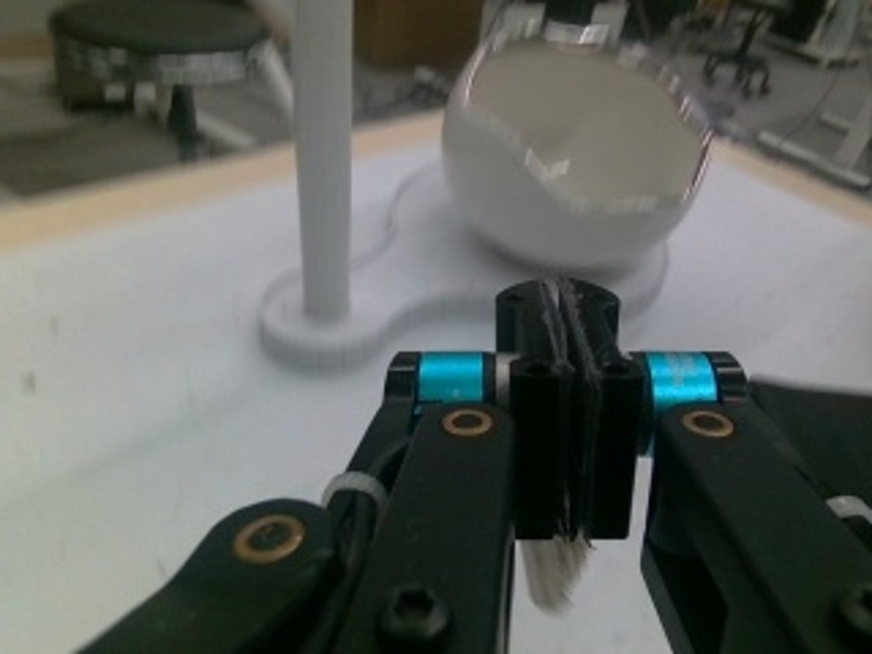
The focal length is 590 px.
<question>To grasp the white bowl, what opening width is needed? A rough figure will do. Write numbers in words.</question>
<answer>One hundred twenty millimetres</answer>
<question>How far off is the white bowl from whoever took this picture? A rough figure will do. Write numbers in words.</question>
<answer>Three hundred forty-three millimetres</answer>
